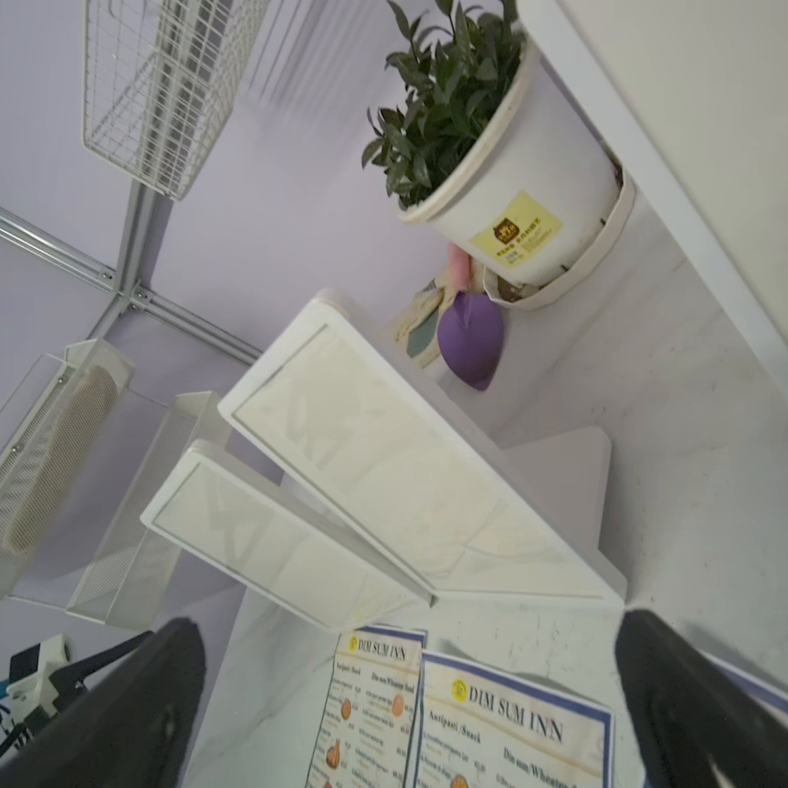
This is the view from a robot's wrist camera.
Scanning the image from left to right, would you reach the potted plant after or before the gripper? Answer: after
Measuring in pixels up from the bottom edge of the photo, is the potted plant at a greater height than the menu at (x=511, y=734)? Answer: yes
